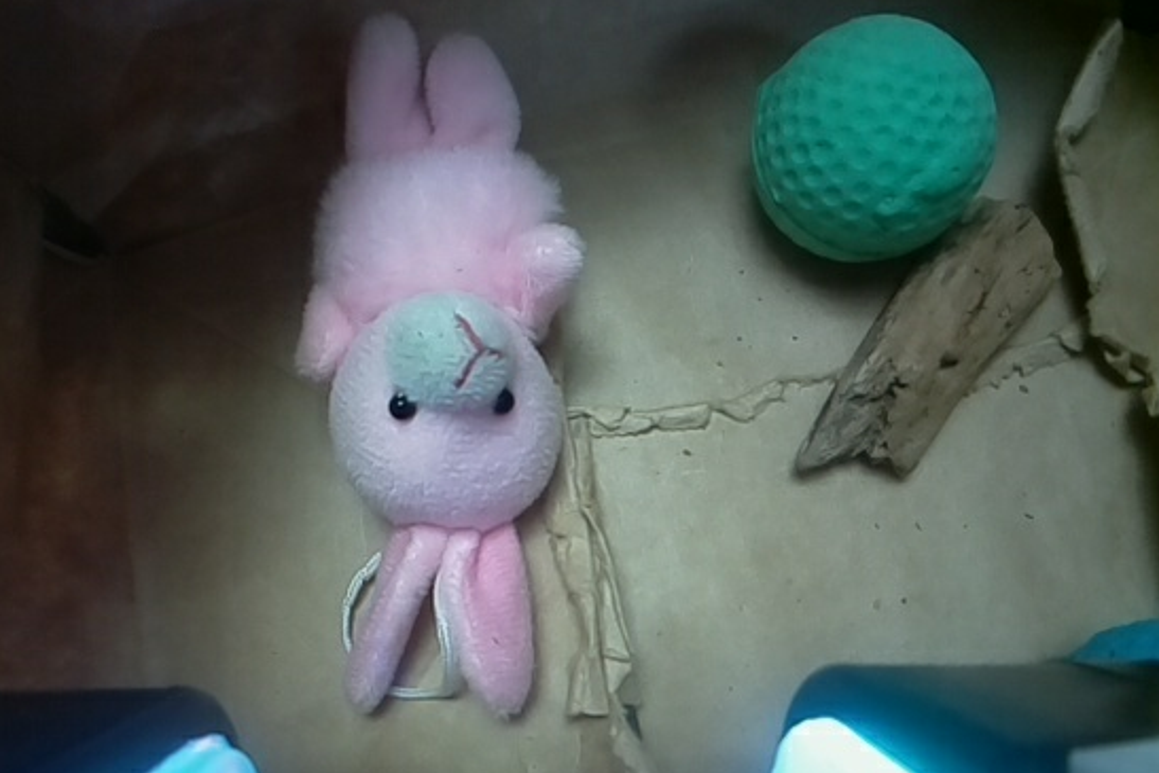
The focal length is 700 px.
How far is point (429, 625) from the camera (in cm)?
12.0
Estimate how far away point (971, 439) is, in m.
0.13
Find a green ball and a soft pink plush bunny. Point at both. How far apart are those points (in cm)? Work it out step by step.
Green ball: at (876, 121), depth ≈ 10.4 cm
Soft pink plush bunny: at (448, 267), depth ≈ 10.6 cm
Offset in the image plane ≈ 7.1 cm
Depth offset = 10.6 − 10.4 = 0.2 cm
Distance = √(offset in the image plane² + depth offset²) = √(7.1² + 0.2²) = 7.1 cm
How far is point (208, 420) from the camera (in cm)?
14.0
